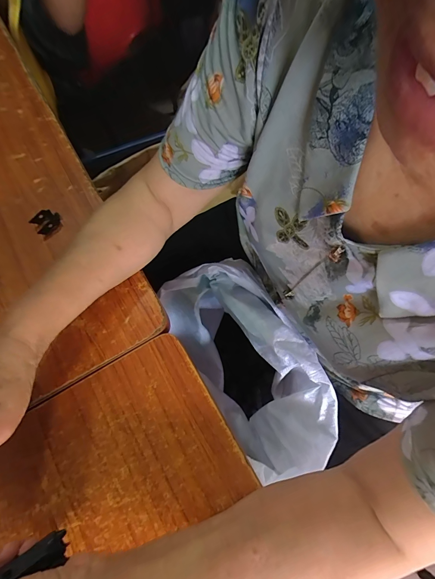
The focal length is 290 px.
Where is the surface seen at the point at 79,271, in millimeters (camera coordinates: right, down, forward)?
(-131, -17, 279)

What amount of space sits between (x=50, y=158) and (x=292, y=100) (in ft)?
1.210

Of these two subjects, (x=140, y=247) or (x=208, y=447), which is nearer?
(x=208, y=447)

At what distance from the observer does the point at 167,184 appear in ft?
1.054

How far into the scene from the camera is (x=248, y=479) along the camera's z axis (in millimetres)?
276

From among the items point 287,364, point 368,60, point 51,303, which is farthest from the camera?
point 287,364

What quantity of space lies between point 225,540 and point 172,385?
13.4 cm

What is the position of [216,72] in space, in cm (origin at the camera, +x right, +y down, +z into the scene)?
(0.0, -16.5, 22.3)

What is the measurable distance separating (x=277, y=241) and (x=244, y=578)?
0.872 ft

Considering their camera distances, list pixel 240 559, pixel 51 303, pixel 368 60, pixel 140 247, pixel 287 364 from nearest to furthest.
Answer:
pixel 368 60, pixel 240 559, pixel 51 303, pixel 140 247, pixel 287 364

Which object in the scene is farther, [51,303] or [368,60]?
[51,303]

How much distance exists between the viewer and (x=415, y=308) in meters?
0.192

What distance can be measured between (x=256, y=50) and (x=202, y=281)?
286 millimetres

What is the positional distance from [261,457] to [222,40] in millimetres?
524

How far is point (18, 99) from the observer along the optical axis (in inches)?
18.29

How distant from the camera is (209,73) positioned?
0.230 m

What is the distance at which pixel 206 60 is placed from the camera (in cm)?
22.8

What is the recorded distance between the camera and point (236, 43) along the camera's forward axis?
20.4cm

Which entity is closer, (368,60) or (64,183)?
(368,60)

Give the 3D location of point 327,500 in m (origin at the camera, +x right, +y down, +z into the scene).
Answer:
(0.087, 0.168, 0.233)

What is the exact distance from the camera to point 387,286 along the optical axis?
0.639 feet

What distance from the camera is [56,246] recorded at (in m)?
0.370

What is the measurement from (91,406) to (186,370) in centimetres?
10.2
